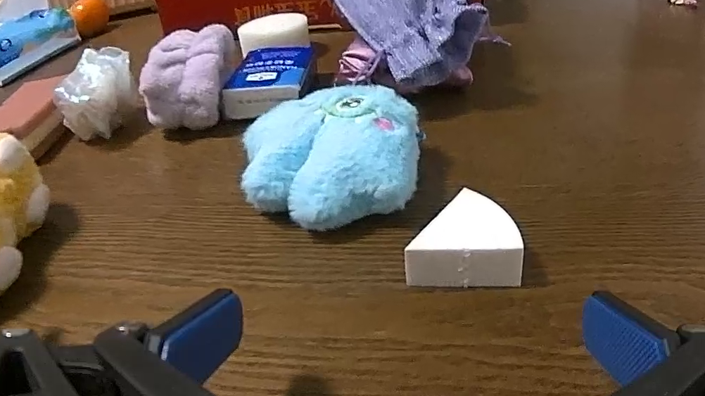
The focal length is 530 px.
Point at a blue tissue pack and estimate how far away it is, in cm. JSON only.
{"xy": [270, 78], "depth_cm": 32.6}
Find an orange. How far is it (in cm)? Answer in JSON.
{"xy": [90, 11], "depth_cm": 59.3}
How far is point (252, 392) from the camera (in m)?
0.162
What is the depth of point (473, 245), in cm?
19.0
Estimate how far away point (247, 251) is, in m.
0.225
